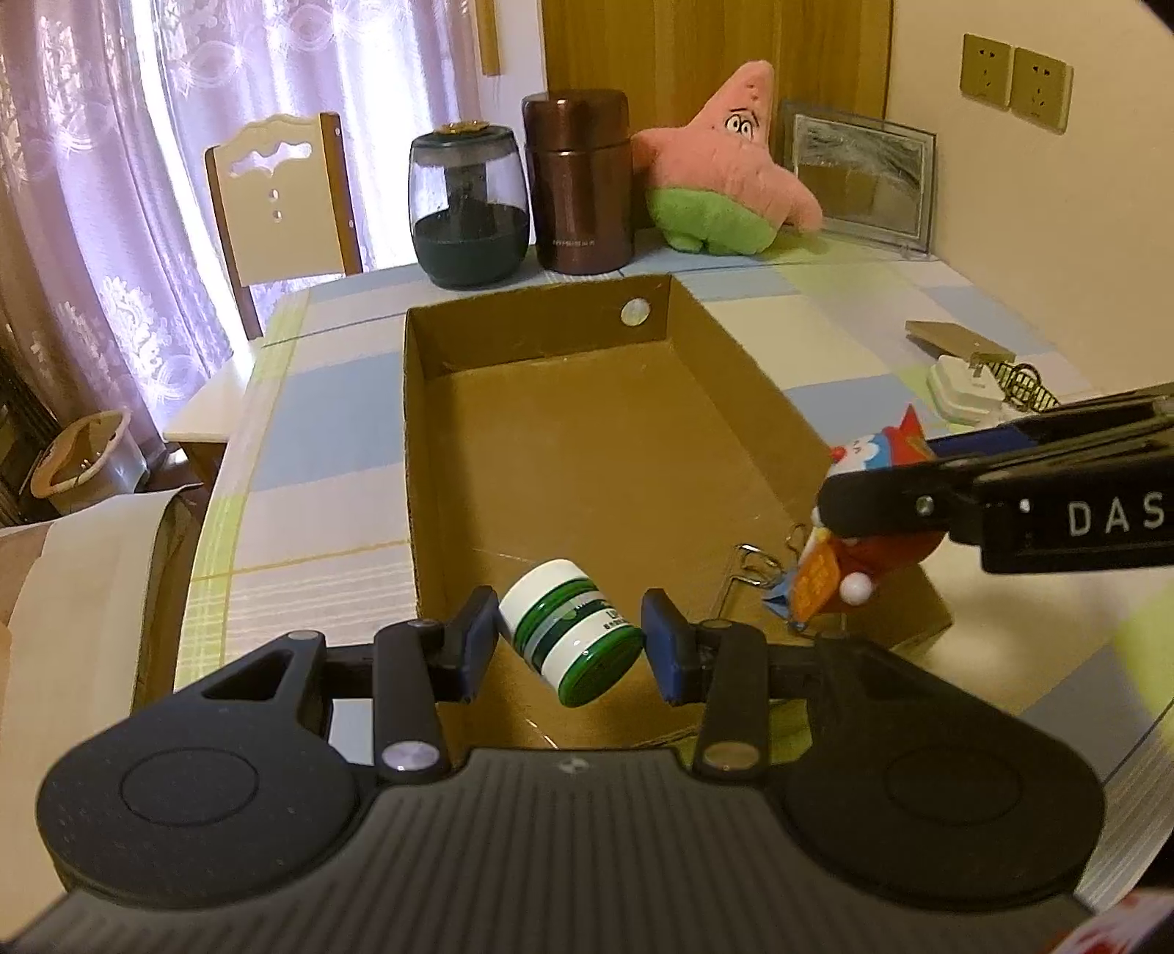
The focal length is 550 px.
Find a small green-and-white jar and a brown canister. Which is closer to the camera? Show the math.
Small green-and-white jar: pixel (564, 627), depth ≈ 13.4 cm
Brown canister: pixel (577, 130), depth ≈ 46.0 cm
Depths: 13.4 < 46.0
Closer to the camera: small green-and-white jar
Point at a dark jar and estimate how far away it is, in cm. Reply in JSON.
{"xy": [467, 183], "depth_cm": 48.2}
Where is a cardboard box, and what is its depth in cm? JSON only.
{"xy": [596, 442], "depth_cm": 36.3}
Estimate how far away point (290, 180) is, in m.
0.942
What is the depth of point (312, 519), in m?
0.324
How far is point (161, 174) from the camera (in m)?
0.965
